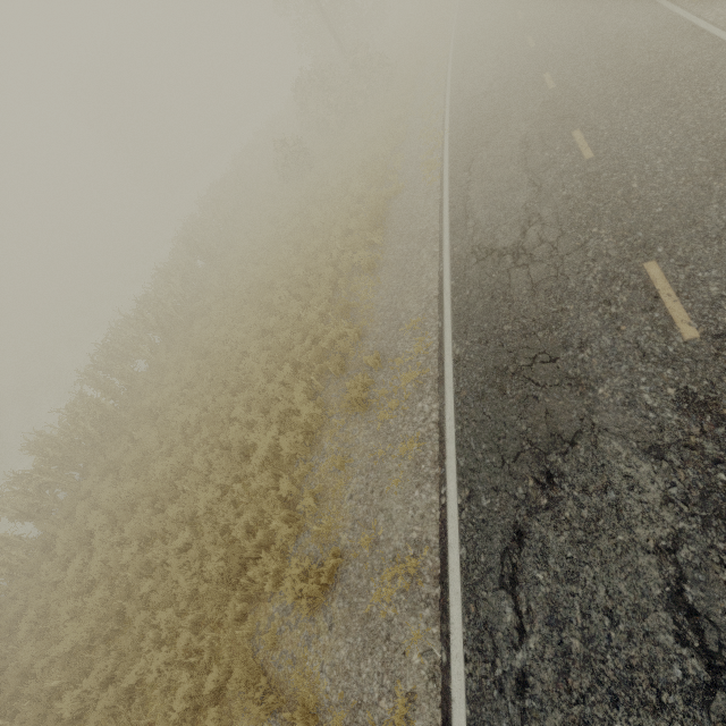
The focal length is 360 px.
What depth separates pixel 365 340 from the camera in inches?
369

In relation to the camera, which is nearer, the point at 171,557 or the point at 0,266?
the point at 171,557

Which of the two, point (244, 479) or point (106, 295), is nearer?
point (244, 479)

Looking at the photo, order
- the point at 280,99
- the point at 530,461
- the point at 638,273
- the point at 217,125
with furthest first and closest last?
the point at 217,125, the point at 280,99, the point at 638,273, the point at 530,461

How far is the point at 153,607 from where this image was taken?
7910 mm

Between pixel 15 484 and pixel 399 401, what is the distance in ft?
47.6

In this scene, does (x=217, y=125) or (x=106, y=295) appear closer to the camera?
(x=106, y=295)

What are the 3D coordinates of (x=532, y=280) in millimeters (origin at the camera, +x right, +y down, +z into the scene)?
(3453, -1674, 7391)

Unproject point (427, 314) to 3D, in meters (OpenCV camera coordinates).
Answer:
(1.54, -1.16, 8.75)

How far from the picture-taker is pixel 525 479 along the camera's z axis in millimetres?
5254

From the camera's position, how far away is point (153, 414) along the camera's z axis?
13.0 metres

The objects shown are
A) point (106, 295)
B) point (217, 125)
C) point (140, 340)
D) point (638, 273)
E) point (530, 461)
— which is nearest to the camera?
point (530, 461)

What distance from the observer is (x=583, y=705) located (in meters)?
3.70

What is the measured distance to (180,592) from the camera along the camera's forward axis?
7113 mm

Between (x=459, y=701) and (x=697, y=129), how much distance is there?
11.1 m

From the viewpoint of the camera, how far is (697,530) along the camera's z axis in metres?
4.00

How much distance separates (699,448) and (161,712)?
9118 mm

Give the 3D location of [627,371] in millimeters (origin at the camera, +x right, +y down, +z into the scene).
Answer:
(3922, 126, 5375)

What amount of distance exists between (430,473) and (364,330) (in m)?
4.53

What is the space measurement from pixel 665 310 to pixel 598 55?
36.8ft

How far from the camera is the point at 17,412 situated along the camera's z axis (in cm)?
2386
